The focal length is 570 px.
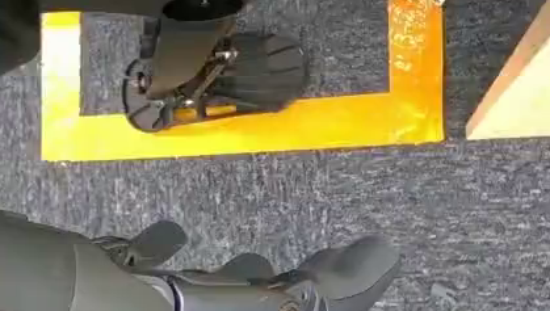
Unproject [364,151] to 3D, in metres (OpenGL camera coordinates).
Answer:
(0.103, 0.005, -0.668)

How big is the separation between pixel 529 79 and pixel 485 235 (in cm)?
37.7

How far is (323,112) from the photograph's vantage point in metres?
0.68

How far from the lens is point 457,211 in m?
0.64

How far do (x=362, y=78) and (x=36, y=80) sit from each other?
0.46 meters

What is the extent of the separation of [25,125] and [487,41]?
24.28 inches

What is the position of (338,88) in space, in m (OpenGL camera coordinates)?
(0.074, 0.080, -0.679)

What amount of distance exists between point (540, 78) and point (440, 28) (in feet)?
1.27

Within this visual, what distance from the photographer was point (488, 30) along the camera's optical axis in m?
0.64

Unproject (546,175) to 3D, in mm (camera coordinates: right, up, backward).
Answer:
(289, -20, -619)

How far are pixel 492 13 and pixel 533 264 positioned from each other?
276 millimetres

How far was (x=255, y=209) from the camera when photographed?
69.8 centimetres

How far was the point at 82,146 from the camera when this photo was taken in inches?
30.06

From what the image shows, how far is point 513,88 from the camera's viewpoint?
0.32 m

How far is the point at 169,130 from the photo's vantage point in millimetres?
732

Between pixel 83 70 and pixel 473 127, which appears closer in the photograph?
pixel 473 127

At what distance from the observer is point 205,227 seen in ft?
2.34

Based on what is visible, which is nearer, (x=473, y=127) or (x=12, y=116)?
(x=473, y=127)

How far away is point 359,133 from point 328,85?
67 millimetres

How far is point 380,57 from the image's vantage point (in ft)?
2.19
